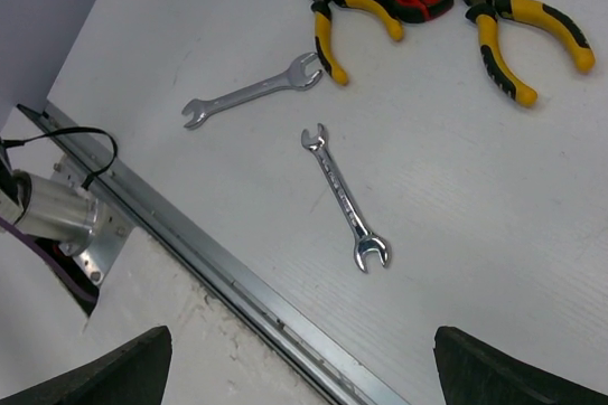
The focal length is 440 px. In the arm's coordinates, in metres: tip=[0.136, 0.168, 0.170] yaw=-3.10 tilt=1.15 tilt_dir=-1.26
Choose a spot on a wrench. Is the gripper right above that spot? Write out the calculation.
Wrench: at (370, 242)
Spot straight below the gripper: (438, 354)
Offset right in the picture ≈ -0.045 m
Offset up in the picture ≈ 0.087 m
Picture right, in the arm's axes = (cos(yaw), sin(yaw)) = (cos(-3.10), sin(-3.10)) = (-0.999, -0.042)
Picture up, in the arm's axes = (-sin(yaw), cos(yaw)) = (0.042, -0.999)
Move = offset right · picture right + offset up · picture up = -0.045 · (-0.999, -0.042) + 0.087 · (0.042, -0.999) = (0.049, -0.085) m
Target = tip + move = (0.136, 0.168) + (0.049, -0.085) = (0.185, 0.083) m
Length of the move = √(0.049² + (-0.085)²) = 0.098 m
Lined up (within 0.02 m)? 0.098 ≥ 0.02, so no
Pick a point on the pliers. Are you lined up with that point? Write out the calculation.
Pliers: at (526, 13)
Spot straight below the gripper: (438, 354)
Offset right in the picture ≈ 0.083 m
Offset up in the picture ≈ 0.231 m
Picture right, in the arm's axes = (cos(yaw), sin(yaw)) = (cos(-3.10), sin(-3.10)) = (-0.999, -0.042)
Picture up, in the arm's axes = (-sin(yaw), cos(yaw)) = (0.042, -0.999)
Move = offset right · picture right + offset up · picture up = 0.083 · (-0.999, -0.042) + 0.231 · (0.042, -0.999) = (-0.073, -0.234) m
Target = tip + move = (0.136, 0.168) + (-0.073, -0.234) = (0.063, -0.066) m
Length of the move = √((-0.073)² + (-0.234)²) = 0.245 m
Lined up (within 0.02 m)? 0.245 ≥ 0.02, so no
